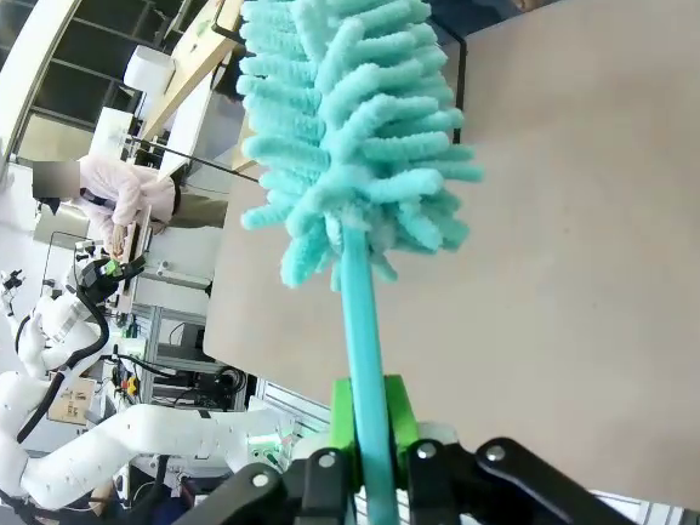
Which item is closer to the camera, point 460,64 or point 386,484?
point 386,484

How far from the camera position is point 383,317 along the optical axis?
28.22 inches

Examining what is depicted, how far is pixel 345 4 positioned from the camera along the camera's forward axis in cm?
12.8

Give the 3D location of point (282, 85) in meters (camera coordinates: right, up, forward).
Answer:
(-0.022, 0.058, 0.136)

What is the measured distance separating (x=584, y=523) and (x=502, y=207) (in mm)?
513

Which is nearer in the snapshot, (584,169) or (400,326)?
(584,169)

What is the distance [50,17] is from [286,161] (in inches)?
231.92

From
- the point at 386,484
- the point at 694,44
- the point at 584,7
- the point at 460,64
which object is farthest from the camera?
the point at 460,64

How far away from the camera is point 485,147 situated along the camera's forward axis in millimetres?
591

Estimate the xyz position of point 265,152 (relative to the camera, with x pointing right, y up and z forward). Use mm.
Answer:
(-26, 34, 132)

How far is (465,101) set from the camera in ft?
2.13

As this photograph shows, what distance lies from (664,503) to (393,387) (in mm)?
354

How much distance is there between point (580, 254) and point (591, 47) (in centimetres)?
26.7

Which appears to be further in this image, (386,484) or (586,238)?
(586,238)

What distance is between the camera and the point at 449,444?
0.353 ft

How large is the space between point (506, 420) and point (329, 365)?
362 mm

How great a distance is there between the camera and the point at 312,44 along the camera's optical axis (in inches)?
5.06

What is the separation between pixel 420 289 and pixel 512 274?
0.17m

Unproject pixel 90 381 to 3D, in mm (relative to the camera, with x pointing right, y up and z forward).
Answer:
(-1832, -822, 2669)

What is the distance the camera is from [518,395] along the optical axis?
1.518 feet

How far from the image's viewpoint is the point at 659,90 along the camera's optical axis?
0.37 meters

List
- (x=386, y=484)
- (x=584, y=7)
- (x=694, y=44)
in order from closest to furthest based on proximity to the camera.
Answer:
(x=386, y=484)
(x=694, y=44)
(x=584, y=7)

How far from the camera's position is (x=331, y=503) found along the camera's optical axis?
0.09 meters
